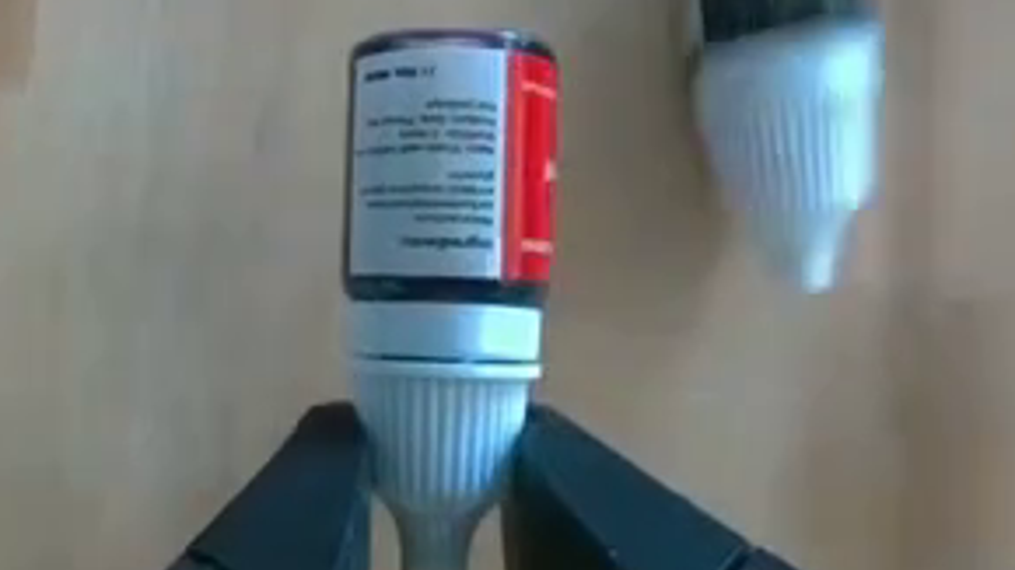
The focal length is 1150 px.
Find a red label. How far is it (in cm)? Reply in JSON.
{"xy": [530, 243], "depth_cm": 9.2}
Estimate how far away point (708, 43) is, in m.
0.118
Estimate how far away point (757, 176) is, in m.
0.117
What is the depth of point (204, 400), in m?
0.126
